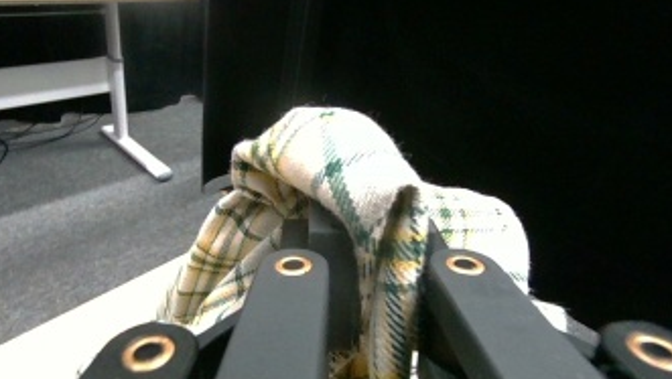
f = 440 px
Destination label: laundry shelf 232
How far does the camera sit from the surface at (360, 203)? Round it.
Answer:
3 inches
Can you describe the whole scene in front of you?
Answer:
My dark gripper fingers are around a bunched-up checked cloth in white, green and yellow, above a pale surface. Behind it on the left are a grey carpeted floor, a white metal leg and some cables. The right side of the background is mostly black.
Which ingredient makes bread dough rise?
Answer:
Yeast
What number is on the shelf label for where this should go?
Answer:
232
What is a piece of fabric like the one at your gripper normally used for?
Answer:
A cloth like this is normally used for drying or wiping things.
Estimate the camera's range to the checked cloth at pixel (356, 181). Round it.
Answer:
3 inches
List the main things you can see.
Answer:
Gripper fingers, checked fabric, pale surface, white metal leg, cables, grey carpet
